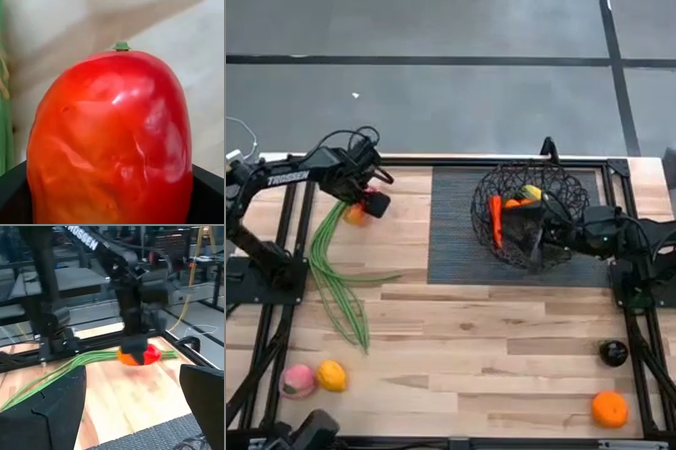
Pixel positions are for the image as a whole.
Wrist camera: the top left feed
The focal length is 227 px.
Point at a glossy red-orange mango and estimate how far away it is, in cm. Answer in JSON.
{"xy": [110, 149], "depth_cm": 6.7}
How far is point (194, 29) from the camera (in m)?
0.14
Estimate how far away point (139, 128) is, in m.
0.07
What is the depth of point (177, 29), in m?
0.14
